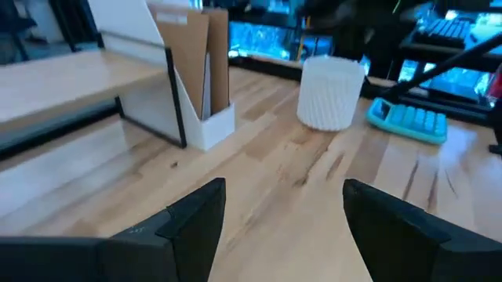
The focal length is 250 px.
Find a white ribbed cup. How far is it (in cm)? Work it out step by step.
Location: (332, 92)
Endpoints: (322, 130), (336, 57)
Size in pixels = sqrt((336 - 322)**2 + (130 - 57)**2) = 74 px
Real size ~ 15.5 cm
Distance = focal length * real size / size in pixels = 250 * 15.5 / 74 = 52.4 cm
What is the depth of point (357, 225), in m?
0.09
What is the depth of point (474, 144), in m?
0.50
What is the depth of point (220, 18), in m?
0.39
